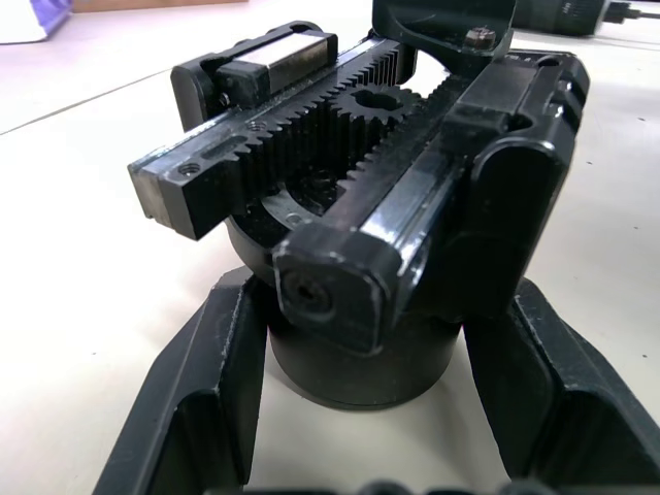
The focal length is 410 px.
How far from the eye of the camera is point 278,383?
0.307 feet

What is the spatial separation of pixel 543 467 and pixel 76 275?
130 mm

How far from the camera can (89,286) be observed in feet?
0.40

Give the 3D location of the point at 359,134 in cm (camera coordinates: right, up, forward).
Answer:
(0.6, 2.0, 7.2)

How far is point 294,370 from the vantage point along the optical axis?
0.09 m

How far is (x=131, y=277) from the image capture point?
12.3 centimetres

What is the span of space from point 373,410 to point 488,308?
1.68 inches

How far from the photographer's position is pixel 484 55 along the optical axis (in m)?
0.07

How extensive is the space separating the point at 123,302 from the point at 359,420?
0.07 m

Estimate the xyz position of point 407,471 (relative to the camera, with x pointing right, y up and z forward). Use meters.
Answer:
(0.017, -0.046, 0.080)

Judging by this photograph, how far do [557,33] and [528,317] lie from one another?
40.2 cm

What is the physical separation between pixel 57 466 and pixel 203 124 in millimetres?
74

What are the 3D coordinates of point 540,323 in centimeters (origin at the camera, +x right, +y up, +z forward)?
(3.5, -1.3, 6.4)

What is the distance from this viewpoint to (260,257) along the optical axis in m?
0.07

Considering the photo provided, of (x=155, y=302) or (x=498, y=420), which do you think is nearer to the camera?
(x=498, y=420)

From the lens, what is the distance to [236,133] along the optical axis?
6.3cm

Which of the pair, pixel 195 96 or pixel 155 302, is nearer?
pixel 195 96

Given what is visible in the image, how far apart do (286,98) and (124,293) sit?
0.267ft

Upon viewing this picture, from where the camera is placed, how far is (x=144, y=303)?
0.377ft

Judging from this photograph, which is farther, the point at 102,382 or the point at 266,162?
the point at 102,382

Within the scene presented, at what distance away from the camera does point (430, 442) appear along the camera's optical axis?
0.278 ft
